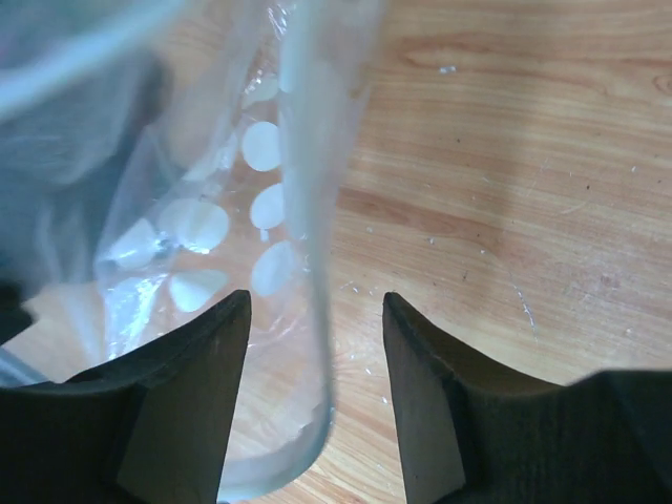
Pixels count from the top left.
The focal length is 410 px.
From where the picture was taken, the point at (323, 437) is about 28.9 cm away.
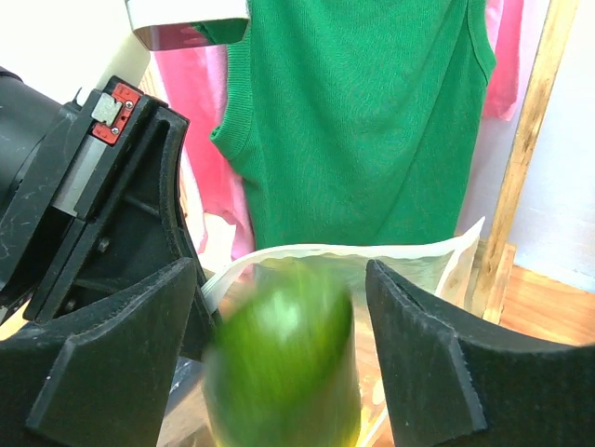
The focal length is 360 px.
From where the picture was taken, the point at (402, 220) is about 45.4 cm away.
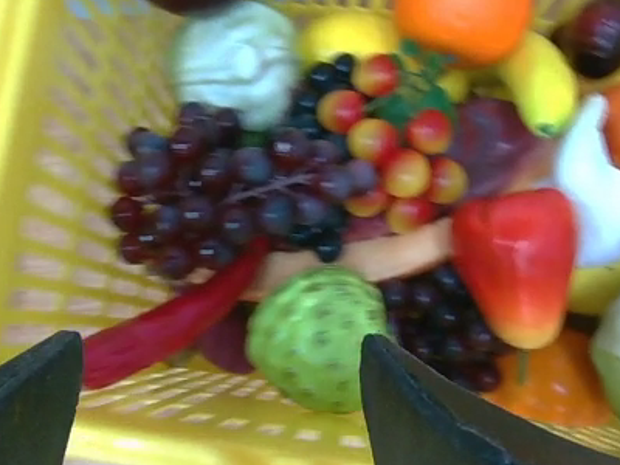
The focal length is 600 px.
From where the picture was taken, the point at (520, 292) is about 29.9 cm away.
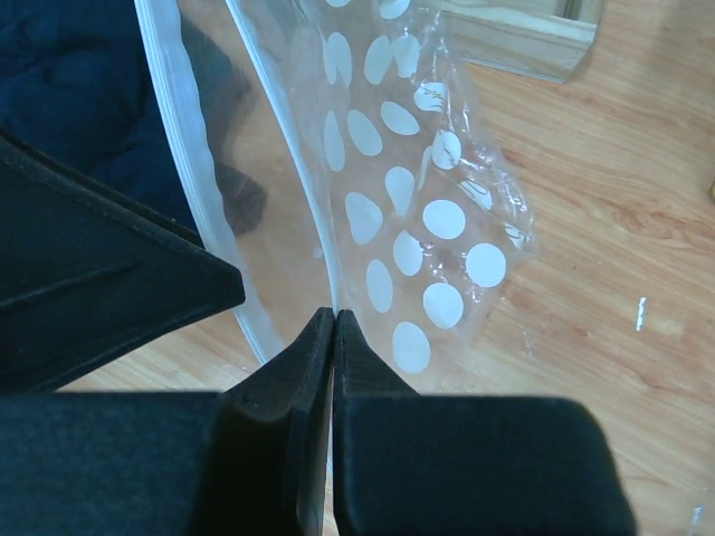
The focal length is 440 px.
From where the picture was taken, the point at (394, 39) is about 34.8 cm away.
